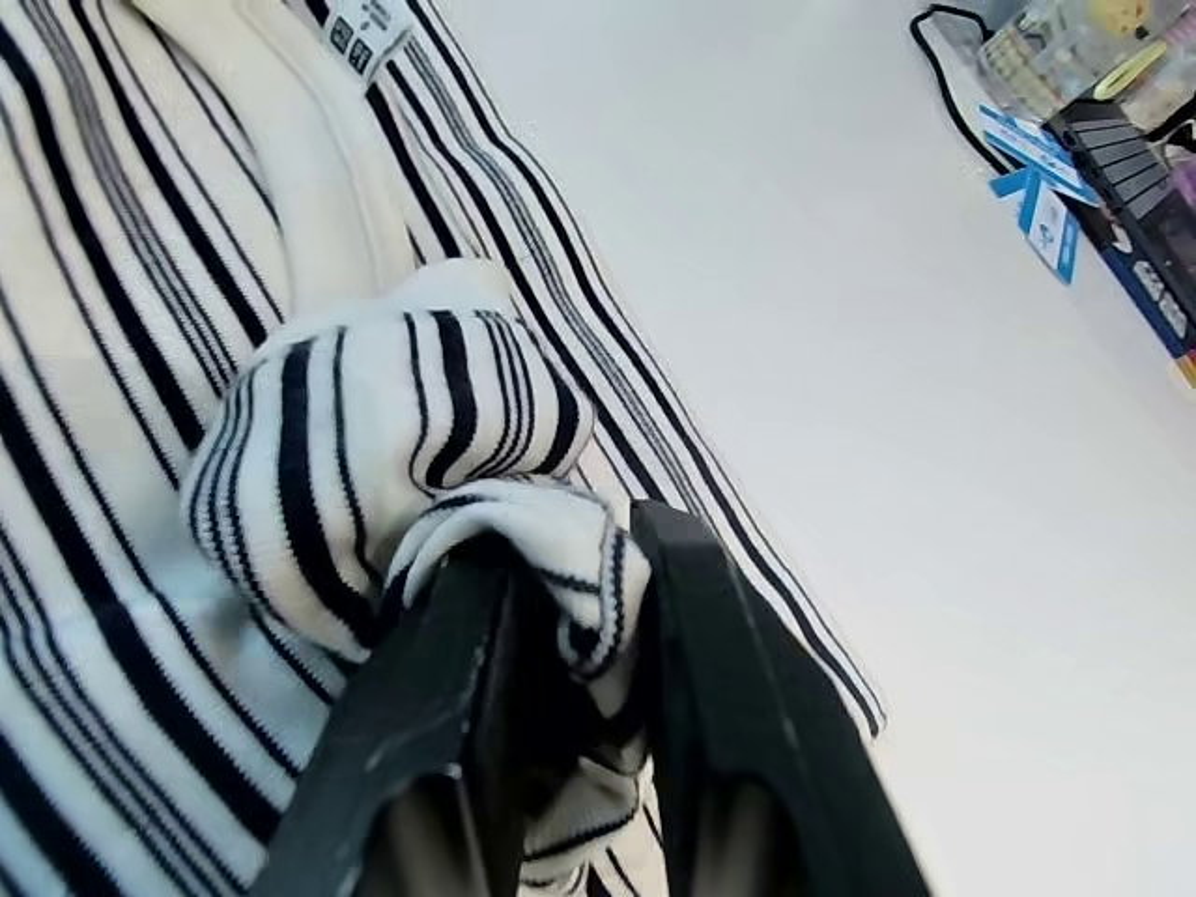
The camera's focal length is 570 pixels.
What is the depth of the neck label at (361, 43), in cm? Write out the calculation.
Actual span ≈ 2.1 cm
Endpoints: (327, 43), (402, 43)
Span in the image = 402 - 327 = 75 px
Distance from the camera = focal length × actual span / span in the image = 570 × 2.1 / 75 = 16.0 cm
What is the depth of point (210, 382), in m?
0.100
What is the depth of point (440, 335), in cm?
8.6
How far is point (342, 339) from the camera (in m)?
0.084
